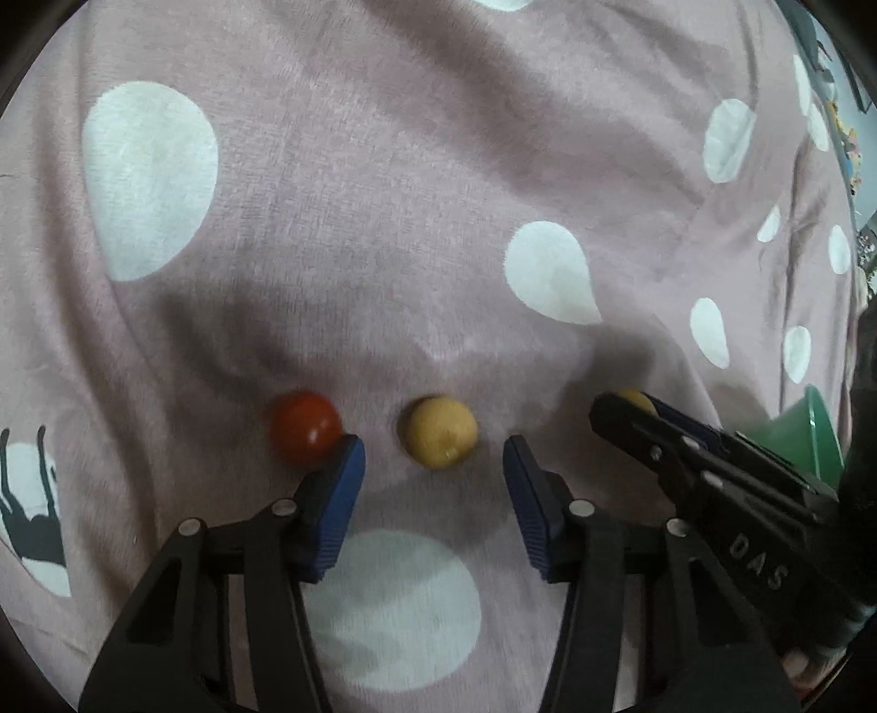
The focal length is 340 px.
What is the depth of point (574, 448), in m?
0.144
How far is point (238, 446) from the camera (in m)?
0.105
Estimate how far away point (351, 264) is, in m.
0.114
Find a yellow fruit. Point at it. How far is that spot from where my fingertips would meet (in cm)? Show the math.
Where the fingertips would meet: at (438, 446), depth ≈ 13.1 cm
Yellow fruit: at (443, 429), depth ≈ 11.8 cm
Ahead = object depth − fingertip depth = 11.8 − 13.1 = -1.3 cm
Right of the fingertips ≈ 0.2 cm
Down from the fingertips ≈ -1.0 cm
Distance = √(ahead² + right² + down²) = √((-1.3)² + 0.2² + (-1.0)²) = 1.7 cm
